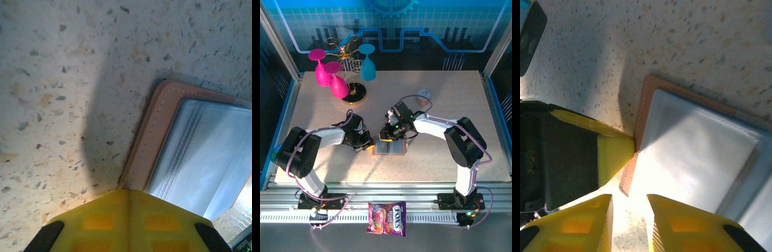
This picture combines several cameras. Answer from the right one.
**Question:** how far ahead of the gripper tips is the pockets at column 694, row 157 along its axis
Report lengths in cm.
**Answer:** 2.7 centimetres

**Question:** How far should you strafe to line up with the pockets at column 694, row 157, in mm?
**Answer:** Right by 36 millimetres

